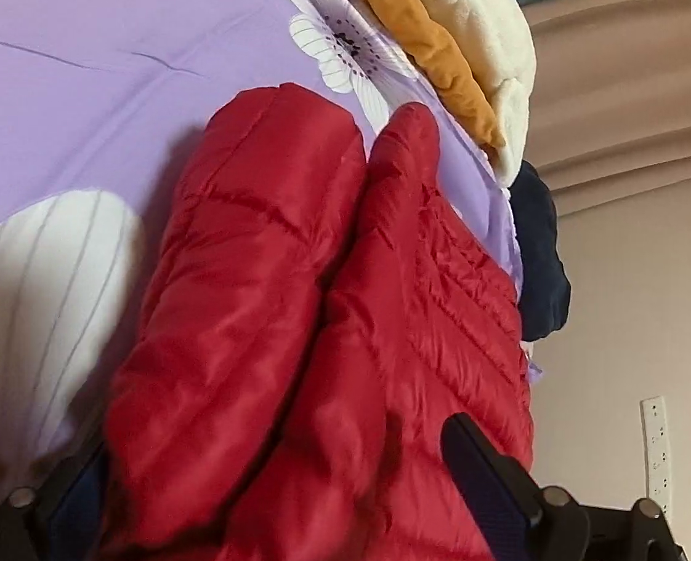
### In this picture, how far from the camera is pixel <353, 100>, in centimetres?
34.5

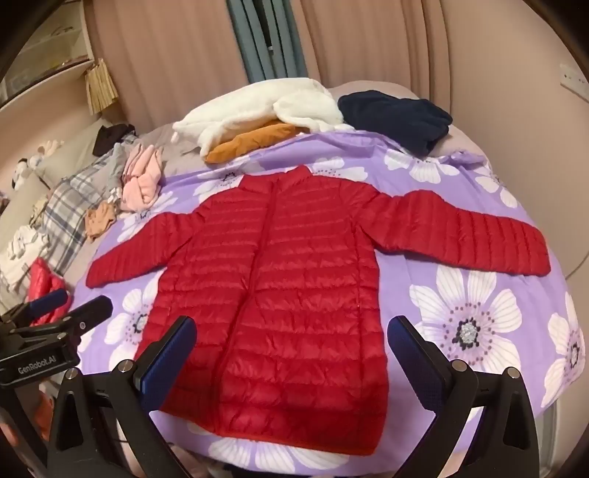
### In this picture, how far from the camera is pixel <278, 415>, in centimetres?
20.4

